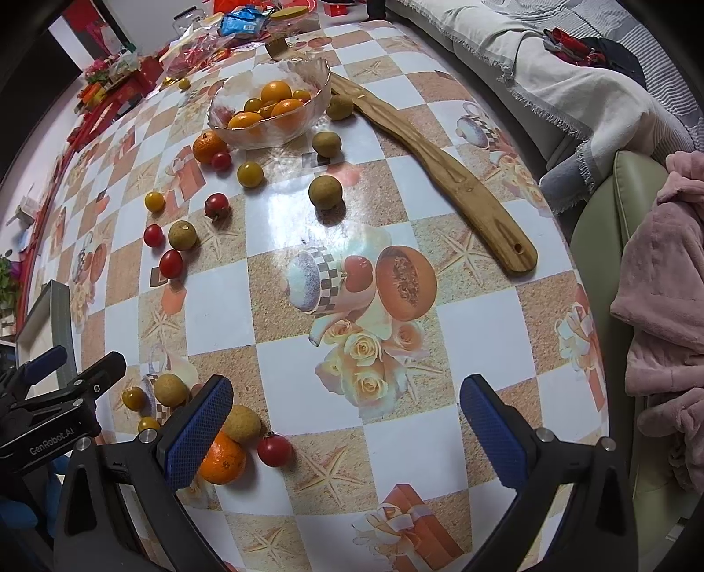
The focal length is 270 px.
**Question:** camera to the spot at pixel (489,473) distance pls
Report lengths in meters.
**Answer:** 0.141

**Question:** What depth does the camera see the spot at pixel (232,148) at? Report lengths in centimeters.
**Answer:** 23.3

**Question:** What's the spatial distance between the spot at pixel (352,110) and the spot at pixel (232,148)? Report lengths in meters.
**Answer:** 0.129

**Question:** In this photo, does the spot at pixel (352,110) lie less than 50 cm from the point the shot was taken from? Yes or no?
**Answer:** yes

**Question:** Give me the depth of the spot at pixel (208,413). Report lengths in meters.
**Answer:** 0.085

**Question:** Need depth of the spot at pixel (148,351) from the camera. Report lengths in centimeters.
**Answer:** 19.1

